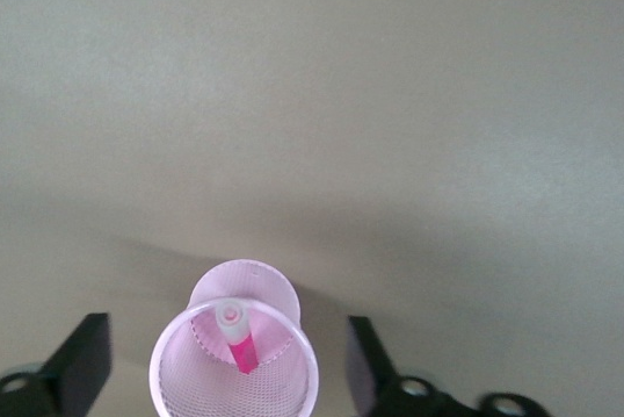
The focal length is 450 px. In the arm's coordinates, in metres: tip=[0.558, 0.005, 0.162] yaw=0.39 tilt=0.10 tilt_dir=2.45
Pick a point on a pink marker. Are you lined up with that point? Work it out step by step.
Pink marker: pixel (233, 323)
Spot straight below the gripper: (241, 302)
Error right in the image ~ -0.003 m
Error up in the image ~ -0.007 m
Image right, in the arm's axes = (cos(yaw), sin(yaw)) = (cos(0.39), sin(0.39)) = (0.925, 0.380)
Image up, in the arm's axes = (-sin(yaw), cos(yaw)) = (-0.380, 0.925)
Move = error right * image right + error up * image up = -0.003 * (0.925, 0.380) + (-0.007) * (-0.380, 0.925) = (0.000, -0.008) m
New position = tip + move = (0.558, 0.005) + (0.000, -0.008) = (0.558, -0.003) m
Length of the move = sqrt(0.000**2 + (-0.008)**2) = 0.008 m
Lined up (within 0.02 m)? 0.008 < 0.02, so yes
